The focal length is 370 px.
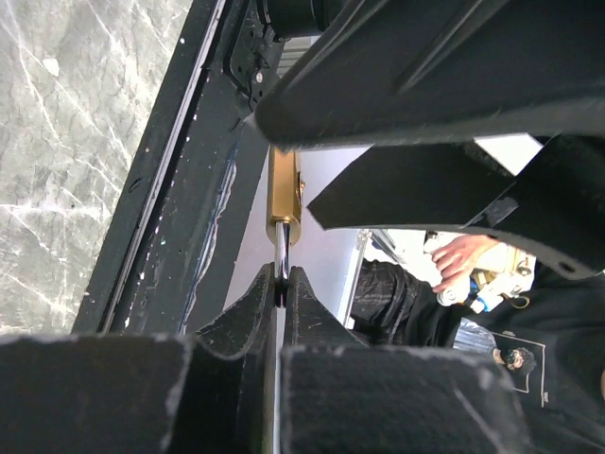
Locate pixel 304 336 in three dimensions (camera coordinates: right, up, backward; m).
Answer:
(0.001, -0.023, -0.079)

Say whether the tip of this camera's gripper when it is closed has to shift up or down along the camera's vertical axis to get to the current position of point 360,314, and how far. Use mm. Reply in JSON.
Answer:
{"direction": "down", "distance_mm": 203}

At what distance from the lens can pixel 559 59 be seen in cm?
7.2

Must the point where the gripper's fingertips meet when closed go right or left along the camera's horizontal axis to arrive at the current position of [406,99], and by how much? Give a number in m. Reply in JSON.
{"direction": "right", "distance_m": 0.029}

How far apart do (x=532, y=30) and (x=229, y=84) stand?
0.32 m

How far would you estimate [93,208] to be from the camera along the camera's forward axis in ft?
0.83

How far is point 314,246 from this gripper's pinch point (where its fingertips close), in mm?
431

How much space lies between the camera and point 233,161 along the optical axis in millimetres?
372

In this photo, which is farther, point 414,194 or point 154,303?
point 154,303

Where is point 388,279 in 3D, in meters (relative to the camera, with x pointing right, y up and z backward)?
(0.226, -0.129, -0.954)

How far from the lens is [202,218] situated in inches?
13.75

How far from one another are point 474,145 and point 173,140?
24.0 centimetres

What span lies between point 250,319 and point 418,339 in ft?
3.21

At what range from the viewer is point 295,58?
433mm

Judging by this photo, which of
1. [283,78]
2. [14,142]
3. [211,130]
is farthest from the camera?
[211,130]

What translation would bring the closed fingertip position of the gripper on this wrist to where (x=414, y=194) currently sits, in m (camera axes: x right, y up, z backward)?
(0.054, 0.033, -0.009)

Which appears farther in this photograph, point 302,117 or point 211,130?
point 211,130

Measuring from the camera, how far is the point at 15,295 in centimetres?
22.0

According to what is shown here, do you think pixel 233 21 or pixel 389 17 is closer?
pixel 389 17

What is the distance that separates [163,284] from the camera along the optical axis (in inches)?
12.57

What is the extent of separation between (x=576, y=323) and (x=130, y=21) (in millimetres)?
1034

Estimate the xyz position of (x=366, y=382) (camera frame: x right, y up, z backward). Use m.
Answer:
(0.006, -0.013, -0.031)

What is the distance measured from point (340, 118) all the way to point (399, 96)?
0.01m

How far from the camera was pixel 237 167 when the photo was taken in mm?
381

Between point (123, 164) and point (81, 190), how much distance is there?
0.119 ft

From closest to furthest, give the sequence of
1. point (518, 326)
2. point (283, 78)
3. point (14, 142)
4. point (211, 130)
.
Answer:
point (283, 78), point (14, 142), point (211, 130), point (518, 326)

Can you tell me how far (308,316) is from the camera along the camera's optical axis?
9.1cm
